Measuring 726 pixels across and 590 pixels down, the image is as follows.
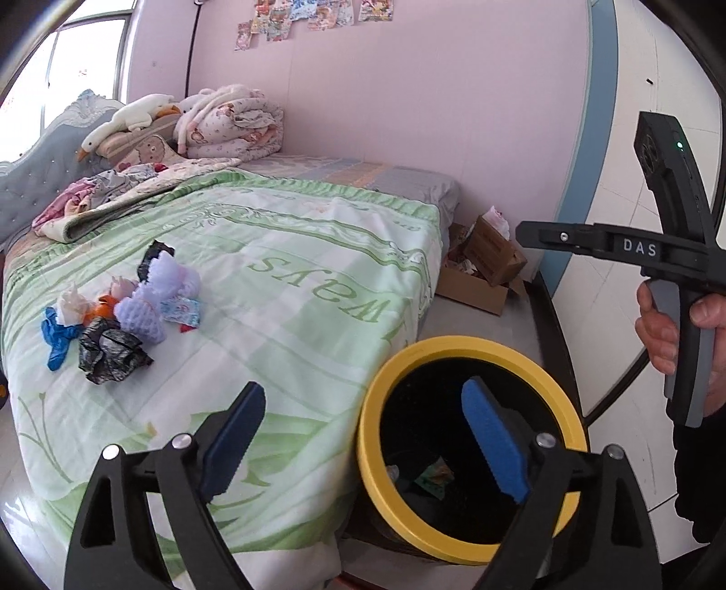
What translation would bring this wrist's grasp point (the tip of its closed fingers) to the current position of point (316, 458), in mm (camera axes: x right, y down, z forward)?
(-39, 88, 75)

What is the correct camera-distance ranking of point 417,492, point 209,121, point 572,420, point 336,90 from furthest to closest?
point 336,90 > point 209,121 > point 417,492 > point 572,420

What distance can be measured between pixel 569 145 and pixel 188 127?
2.184 meters

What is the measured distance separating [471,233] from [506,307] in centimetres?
46.4

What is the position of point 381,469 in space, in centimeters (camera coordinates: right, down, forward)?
(1.5, 13.3, 20.6)

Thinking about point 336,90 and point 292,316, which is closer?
point 292,316

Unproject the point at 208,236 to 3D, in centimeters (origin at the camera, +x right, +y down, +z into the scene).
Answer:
(-31.6, -14.9, 49.4)

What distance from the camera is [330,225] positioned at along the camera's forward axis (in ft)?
1.870

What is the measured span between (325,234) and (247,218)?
0.215m

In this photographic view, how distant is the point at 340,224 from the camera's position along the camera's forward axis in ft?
1.886

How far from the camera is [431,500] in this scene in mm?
374

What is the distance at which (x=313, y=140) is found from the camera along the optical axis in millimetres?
1586

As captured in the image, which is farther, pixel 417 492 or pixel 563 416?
pixel 417 492

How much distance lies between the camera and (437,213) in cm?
79.3

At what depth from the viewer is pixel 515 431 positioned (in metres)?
0.075

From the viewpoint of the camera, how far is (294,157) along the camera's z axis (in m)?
1.518

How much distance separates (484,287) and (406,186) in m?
0.671

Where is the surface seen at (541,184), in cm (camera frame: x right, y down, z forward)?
(101.8, -72.0, 124.4)

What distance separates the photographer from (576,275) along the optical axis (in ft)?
3.179

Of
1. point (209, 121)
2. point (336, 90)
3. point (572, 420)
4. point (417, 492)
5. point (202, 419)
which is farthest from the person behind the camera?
point (336, 90)

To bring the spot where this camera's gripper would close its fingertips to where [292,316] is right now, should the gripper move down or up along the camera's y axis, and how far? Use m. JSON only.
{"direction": "up", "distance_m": 0.027}

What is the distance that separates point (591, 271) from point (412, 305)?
967mm

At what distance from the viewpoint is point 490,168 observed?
132.5cm

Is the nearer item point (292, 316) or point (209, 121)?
point (292, 316)

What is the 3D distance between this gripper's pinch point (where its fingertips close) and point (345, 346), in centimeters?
18.9

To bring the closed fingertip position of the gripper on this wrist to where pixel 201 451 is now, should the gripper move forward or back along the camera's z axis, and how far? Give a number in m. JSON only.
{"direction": "back", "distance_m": 0.066}

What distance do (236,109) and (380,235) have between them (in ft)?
4.237
